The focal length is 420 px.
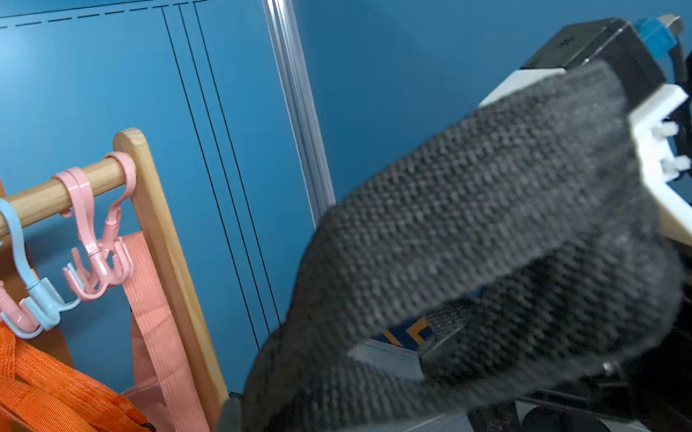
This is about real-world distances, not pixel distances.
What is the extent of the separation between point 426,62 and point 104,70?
532 mm

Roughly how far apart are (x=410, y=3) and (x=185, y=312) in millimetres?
594

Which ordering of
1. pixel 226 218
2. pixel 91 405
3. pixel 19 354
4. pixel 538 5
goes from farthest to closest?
pixel 226 218
pixel 538 5
pixel 91 405
pixel 19 354

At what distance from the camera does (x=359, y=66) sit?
2.706 feet

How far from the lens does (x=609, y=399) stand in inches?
8.19

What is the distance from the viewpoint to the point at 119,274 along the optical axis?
35.1 centimetres

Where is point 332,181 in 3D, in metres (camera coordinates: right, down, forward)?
(-0.039, -0.074, 0.973)

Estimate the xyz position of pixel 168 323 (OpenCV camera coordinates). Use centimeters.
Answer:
(-19.5, 11.1, 44.3)

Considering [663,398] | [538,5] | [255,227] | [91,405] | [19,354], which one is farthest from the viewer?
[255,227]

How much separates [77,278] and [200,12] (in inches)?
21.42

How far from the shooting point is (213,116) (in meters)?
0.738

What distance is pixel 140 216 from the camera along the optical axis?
16.16 inches

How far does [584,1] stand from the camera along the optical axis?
2.064ft

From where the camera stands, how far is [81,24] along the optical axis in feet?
1.717

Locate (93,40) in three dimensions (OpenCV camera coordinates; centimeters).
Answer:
(-36.6, -24.0, 54.0)

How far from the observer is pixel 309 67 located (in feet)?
2.898

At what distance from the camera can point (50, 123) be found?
49.7 centimetres

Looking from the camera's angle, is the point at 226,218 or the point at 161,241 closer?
the point at 161,241

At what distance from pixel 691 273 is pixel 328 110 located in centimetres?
77.0

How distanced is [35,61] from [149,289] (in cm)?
33.5

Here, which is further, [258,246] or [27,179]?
[258,246]

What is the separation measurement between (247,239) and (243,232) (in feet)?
0.059

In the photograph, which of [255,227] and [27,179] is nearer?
[27,179]
